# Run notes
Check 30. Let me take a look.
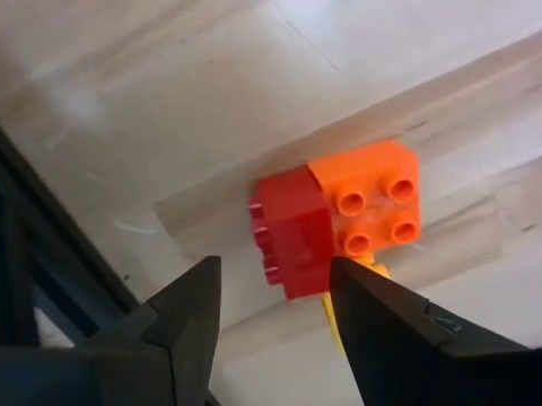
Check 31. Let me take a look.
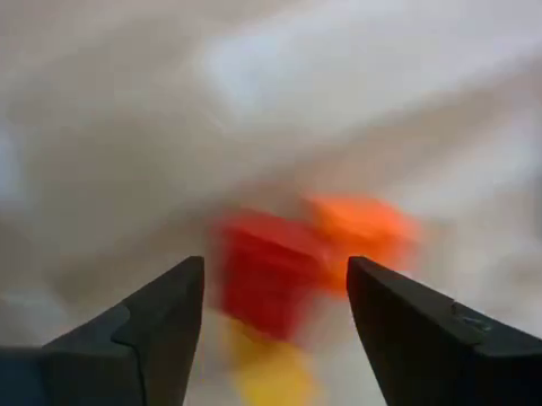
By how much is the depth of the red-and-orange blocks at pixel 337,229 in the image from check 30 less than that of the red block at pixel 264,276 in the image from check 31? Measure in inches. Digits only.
0.8
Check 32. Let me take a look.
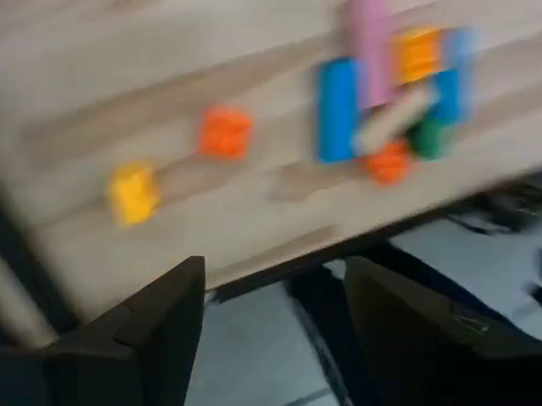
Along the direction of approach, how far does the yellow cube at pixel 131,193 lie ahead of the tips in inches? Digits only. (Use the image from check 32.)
5.3
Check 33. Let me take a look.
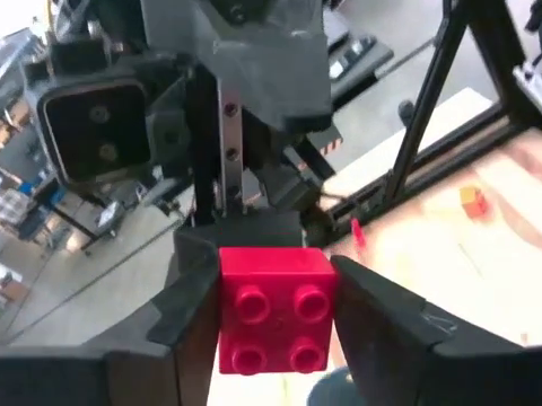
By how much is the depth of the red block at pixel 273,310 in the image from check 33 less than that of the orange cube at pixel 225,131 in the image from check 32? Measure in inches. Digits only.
6.4
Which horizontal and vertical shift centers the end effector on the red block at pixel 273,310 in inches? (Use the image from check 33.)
left: 0.1, then down: 0.1
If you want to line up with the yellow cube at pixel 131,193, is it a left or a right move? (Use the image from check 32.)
left
